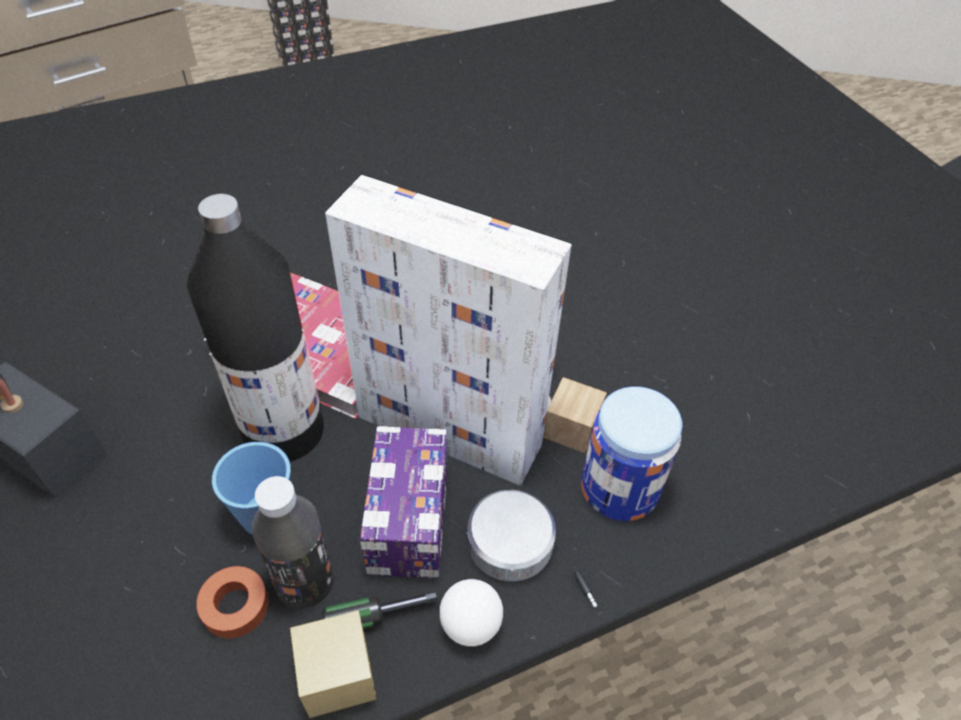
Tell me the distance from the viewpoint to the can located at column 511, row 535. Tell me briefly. Depth: 0.752 meters.
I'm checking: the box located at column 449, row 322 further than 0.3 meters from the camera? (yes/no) Yes.
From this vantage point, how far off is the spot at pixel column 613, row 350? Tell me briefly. Roughly 0.952 meters from the viewpoint.
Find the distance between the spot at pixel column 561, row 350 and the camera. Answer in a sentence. It's about 0.951 meters away.
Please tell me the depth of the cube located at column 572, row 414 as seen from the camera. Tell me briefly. Approximately 0.827 meters.
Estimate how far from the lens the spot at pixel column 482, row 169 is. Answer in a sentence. I'd estimate 1.178 meters.
